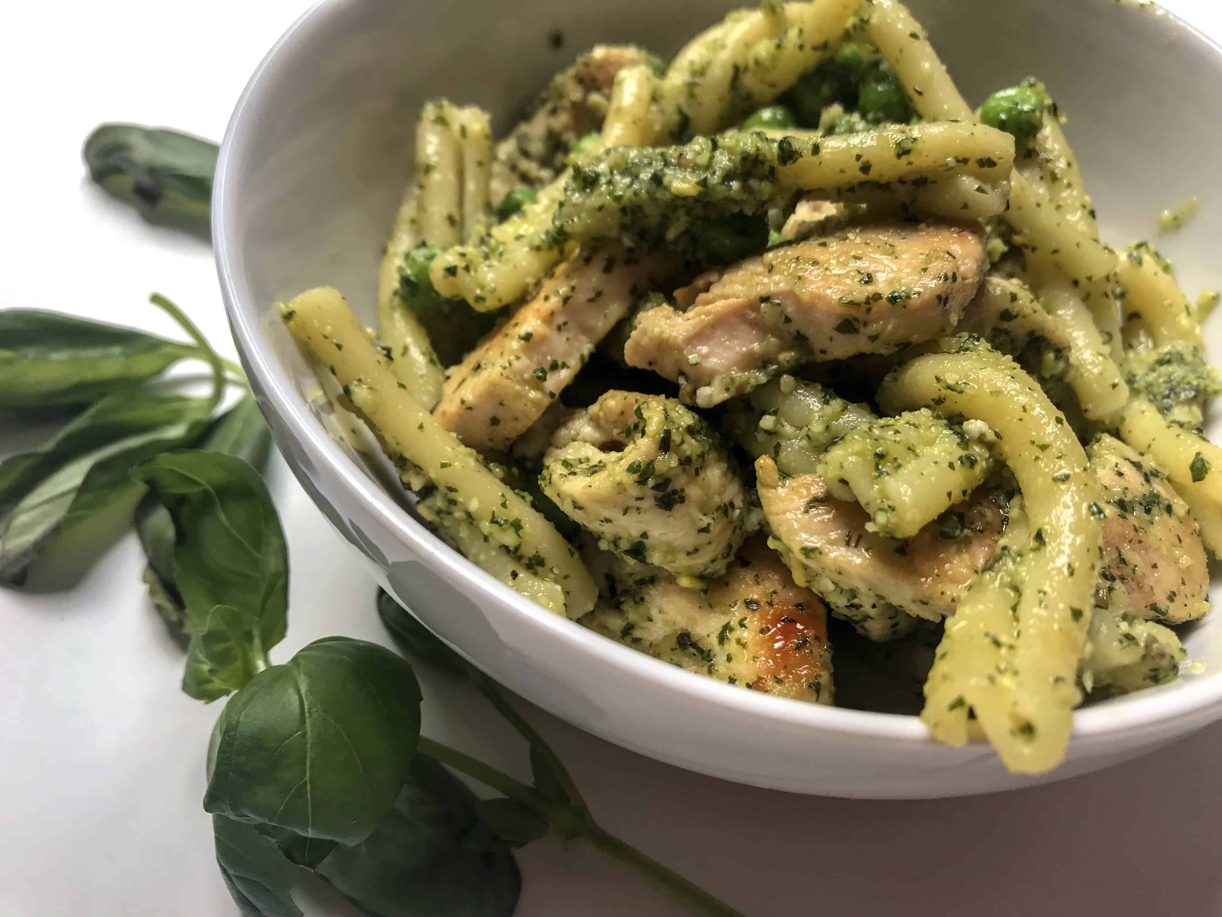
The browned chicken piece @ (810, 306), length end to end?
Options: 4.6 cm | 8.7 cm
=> 4.6 cm
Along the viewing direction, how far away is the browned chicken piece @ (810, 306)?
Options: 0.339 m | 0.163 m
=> 0.163 m
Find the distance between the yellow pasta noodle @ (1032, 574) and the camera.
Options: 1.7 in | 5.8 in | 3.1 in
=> 5.8 in
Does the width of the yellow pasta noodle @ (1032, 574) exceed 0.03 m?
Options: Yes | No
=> No
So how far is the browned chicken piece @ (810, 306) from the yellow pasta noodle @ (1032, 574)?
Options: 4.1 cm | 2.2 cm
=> 4.1 cm
